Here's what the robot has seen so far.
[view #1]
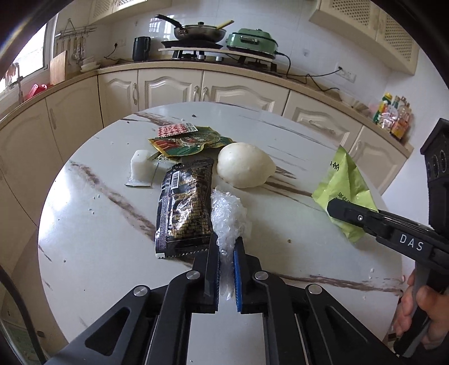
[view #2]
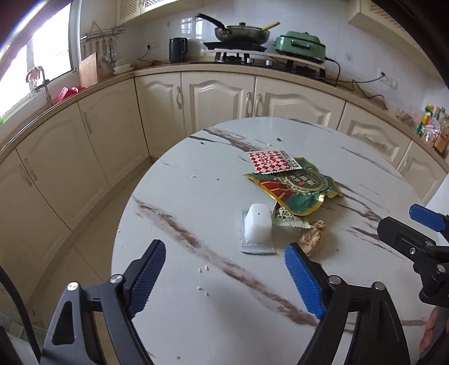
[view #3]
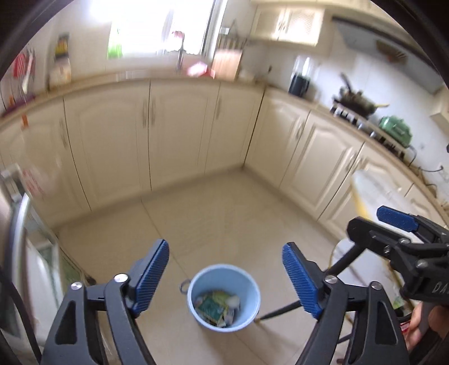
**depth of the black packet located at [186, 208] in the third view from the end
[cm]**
13 centimeters.

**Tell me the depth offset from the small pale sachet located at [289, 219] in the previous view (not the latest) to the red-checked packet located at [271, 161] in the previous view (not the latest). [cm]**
I'd say 5 centimeters.

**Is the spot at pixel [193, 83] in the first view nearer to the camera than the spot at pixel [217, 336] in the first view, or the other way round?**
The closer one is the spot at pixel [217, 336] in the first view.

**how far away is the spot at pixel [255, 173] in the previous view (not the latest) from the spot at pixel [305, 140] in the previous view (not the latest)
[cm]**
Around 15 centimeters, point to point.

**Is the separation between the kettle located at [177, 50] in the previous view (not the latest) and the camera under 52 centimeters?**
no

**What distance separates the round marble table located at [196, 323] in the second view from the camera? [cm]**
Roughly 9 centimeters.

